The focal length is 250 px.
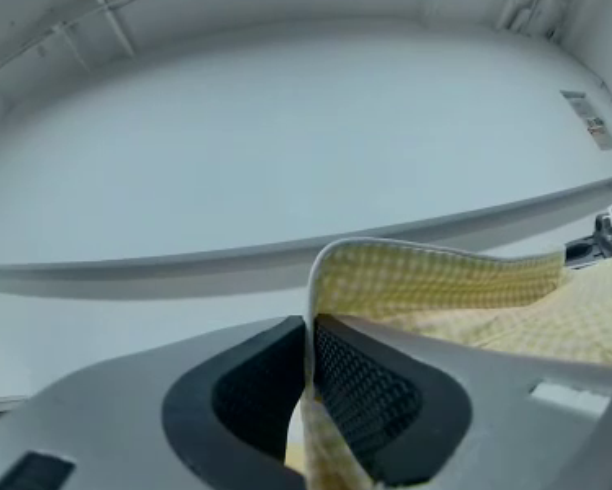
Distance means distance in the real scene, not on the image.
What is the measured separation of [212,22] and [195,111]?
34.17 inches

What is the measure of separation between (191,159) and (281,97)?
55.4cm

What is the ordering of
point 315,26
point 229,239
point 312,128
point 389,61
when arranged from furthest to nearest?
1. point 315,26
2. point 389,61
3. point 312,128
4. point 229,239

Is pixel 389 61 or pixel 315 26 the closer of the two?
pixel 389 61

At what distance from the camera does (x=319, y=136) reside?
1.034m

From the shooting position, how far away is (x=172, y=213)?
38.42 inches

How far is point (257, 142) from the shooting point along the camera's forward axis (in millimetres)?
1040

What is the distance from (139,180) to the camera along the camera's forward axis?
1023 mm

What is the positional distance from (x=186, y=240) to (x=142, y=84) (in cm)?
118.5

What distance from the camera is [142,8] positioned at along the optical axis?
1.009 meters

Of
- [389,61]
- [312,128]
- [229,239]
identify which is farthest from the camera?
[389,61]

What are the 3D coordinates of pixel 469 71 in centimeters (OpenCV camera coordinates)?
(105.7, -105.5, 112.7)

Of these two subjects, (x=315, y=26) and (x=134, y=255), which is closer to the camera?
(x=134, y=255)

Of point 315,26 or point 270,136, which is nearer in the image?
point 270,136

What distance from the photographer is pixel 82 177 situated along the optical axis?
104.9 cm

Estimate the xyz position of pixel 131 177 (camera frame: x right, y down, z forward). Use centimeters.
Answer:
(-86.0, -29.5, 103.1)

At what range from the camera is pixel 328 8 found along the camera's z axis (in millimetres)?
1235

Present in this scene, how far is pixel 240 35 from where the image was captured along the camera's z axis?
4.196 feet

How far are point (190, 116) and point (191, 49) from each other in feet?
2.308

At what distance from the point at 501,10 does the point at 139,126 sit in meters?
2.909

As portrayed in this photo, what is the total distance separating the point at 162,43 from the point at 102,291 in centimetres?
175.5

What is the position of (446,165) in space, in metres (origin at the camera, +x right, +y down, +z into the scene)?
(0.635, -0.334, 0.970)

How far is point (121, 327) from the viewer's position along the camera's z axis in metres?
0.997
